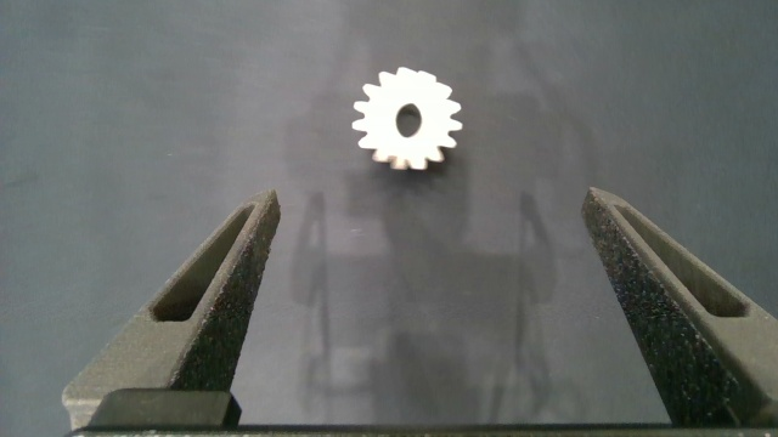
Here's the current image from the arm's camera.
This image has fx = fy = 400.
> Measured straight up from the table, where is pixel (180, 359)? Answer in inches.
5.1 inches
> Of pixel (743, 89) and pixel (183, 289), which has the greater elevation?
pixel (183, 289)
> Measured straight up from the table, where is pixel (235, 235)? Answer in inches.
3.7 inches
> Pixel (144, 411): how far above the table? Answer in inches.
5.4 inches
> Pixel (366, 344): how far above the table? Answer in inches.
0.0 inches
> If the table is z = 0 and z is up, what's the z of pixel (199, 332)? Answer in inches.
4.9 inches
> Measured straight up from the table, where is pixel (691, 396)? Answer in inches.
4.8 inches
